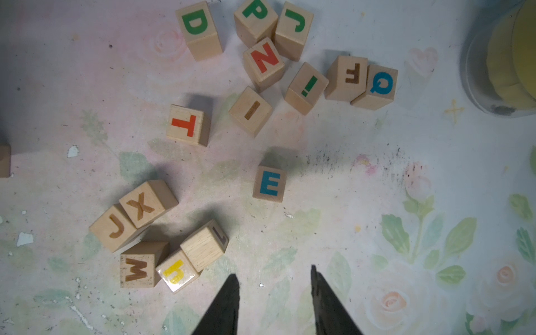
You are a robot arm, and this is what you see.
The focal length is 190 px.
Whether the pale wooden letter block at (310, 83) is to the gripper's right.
yes

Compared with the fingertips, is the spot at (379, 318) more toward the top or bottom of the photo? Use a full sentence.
The spot at (379, 318) is closer to the bottom edge than the fingertips.

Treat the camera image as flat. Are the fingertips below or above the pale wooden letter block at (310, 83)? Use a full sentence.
The fingertips appear below the pale wooden letter block at (310, 83) in the camera image.

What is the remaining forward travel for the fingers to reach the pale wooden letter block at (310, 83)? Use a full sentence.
Along where the gripper points, the separation between its tips and the pale wooden letter block at (310, 83) is 133 millimeters.

